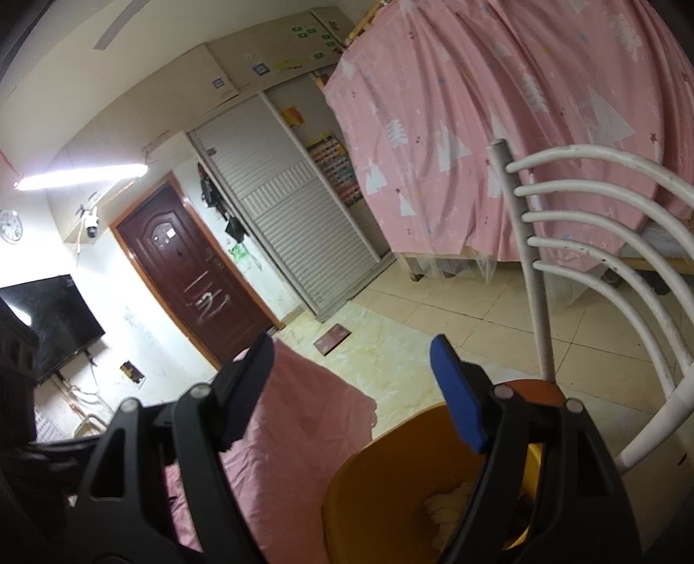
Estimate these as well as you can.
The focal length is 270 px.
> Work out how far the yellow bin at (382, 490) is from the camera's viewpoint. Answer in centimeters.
~26.8 cm
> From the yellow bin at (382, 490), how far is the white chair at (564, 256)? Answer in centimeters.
~98.2 cm
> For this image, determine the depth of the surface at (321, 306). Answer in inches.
~89.5 in
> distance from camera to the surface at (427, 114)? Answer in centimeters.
~104.3 cm
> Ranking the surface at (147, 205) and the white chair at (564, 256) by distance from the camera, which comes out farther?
The surface at (147, 205)
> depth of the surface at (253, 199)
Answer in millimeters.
~1961 mm
